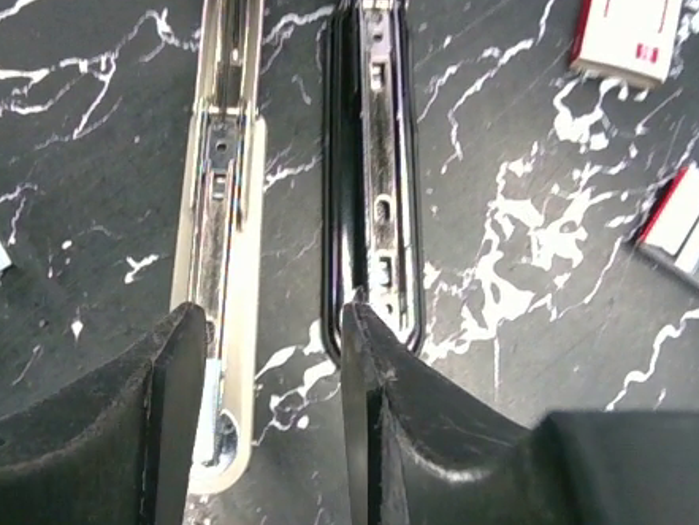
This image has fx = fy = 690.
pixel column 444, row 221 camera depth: 0.292 metres.
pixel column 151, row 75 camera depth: 0.290 metres.
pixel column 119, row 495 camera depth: 0.082 metres.
